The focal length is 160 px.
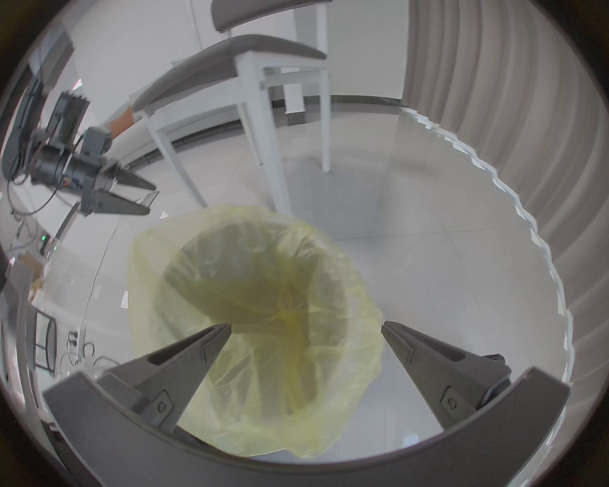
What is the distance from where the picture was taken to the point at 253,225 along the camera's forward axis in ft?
0.621

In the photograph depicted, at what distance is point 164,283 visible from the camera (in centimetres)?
15.5

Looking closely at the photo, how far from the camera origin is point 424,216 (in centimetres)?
48.1

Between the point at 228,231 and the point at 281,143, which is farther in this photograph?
the point at 281,143

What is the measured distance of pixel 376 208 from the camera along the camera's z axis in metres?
0.516

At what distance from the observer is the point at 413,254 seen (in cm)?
40.9

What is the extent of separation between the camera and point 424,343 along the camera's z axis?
5.5cm

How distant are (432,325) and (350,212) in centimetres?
39.3

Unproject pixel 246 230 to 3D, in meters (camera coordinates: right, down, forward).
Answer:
(-0.071, -0.016, 0.194)

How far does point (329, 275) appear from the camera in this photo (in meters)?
0.148

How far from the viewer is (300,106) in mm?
953

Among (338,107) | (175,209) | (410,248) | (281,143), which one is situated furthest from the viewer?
(338,107)

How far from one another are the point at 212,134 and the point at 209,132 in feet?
0.523

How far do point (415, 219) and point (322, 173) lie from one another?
398mm

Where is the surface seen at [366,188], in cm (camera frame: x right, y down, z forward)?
(23.2, -20.7, 57.7)

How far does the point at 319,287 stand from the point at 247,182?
0.653 meters

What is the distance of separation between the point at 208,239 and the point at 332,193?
476 mm

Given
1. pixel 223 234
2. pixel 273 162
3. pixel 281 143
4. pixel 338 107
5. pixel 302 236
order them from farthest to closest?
pixel 338 107 → pixel 281 143 → pixel 273 162 → pixel 223 234 → pixel 302 236

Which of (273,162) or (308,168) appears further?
(308,168)

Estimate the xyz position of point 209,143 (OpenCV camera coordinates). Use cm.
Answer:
(-76.8, -81.0, 109.3)

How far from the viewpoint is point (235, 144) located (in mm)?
964

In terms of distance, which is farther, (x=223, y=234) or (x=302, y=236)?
(x=223, y=234)

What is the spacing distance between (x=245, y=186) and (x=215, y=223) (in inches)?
21.06
